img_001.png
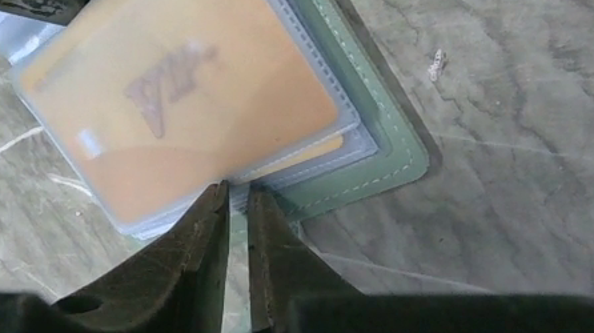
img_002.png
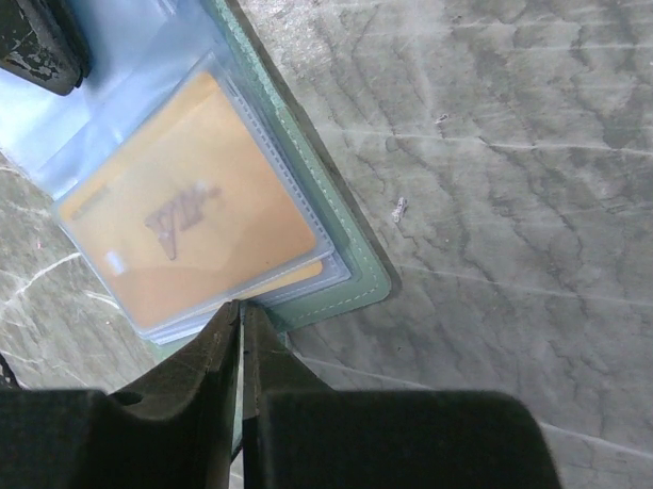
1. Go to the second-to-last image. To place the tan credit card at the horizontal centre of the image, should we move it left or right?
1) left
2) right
2
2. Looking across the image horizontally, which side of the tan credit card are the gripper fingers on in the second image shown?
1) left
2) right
2
